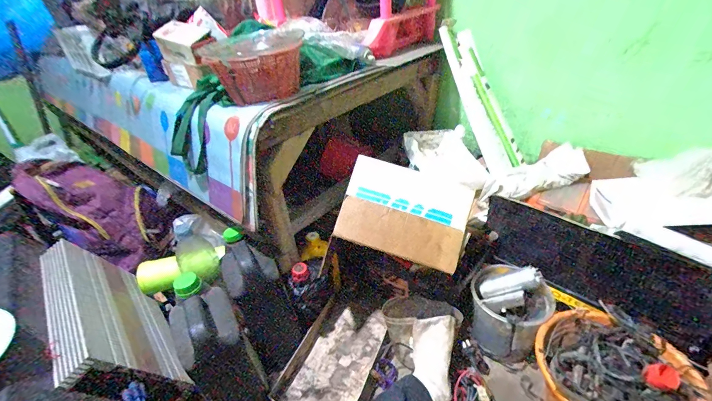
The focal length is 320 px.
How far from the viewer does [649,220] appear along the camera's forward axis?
0.675 metres

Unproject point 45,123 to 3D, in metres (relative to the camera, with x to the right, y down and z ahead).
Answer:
(-1.437, -0.358, 1.489)

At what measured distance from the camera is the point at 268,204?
0.736 m

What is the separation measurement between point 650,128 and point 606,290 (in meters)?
0.439

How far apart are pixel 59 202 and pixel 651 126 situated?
163.6 cm

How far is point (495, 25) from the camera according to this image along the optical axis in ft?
2.956

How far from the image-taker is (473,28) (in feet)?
3.033

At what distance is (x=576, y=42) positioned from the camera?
2.725ft

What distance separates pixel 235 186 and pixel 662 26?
100.2cm

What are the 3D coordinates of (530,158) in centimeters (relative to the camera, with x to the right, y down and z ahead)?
(55.4, -13.4, 102.5)

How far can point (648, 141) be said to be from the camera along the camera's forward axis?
0.802 metres

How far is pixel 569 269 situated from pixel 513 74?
0.563 metres

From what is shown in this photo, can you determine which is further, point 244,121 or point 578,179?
point 578,179

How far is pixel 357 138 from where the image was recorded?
915 millimetres

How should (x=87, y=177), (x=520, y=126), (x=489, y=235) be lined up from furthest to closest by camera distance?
(x=87, y=177) > (x=520, y=126) > (x=489, y=235)

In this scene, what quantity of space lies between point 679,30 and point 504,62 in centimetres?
35.8

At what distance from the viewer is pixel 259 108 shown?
62.9 cm

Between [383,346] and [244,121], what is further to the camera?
[383,346]

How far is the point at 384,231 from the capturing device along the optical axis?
69.3 cm

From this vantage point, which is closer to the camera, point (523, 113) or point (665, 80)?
point (665, 80)

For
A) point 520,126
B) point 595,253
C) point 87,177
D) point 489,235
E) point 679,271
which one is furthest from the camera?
point 87,177

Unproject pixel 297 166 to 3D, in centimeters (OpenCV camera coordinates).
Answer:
(-13.7, -7.9, 75.0)

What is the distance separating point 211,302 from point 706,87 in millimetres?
1153
